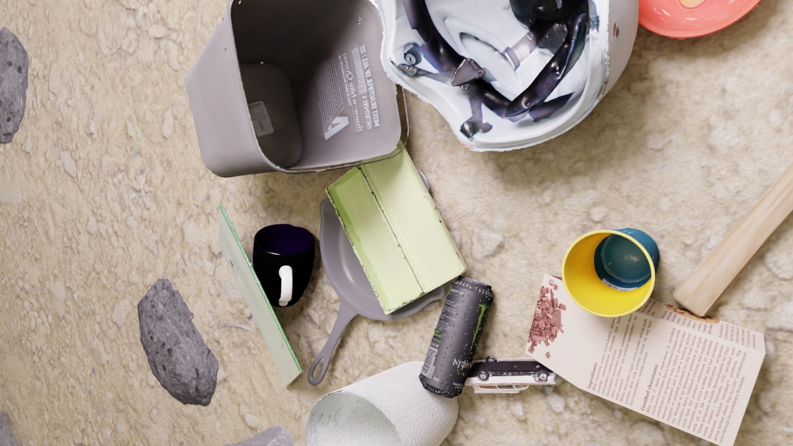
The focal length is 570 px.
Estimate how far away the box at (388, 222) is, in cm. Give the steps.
Edge pixels: (362, 164), (426, 293)
True size ≈ 18.0 cm
Size in pixels = √((426 − 362)² + (293 − 164)²) = 144 px
Distance from the camera = focal length × true size ÷ size in pixels = 570 × 18.0 ÷ 144 = 71.2 cm
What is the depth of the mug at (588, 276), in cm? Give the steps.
Edge pixels: (561, 267), (658, 267)
True size ≈ 9.3 cm
Size in pixels = 658 − 561 = 97 px
Distance from the camera = focal length × true size ÷ size in pixels = 570 × 9.3 ÷ 97 = 54.6 cm
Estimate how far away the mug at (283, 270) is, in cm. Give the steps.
Edge pixels: (283, 224), (283, 307)
True size ≈ 11.6 cm
Size in pixels = 307 − 224 = 83 px
Distance from the camera = focal length × true size ÷ size in pixels = 570 × 11.6 ÷ 83 = 79.7 cm
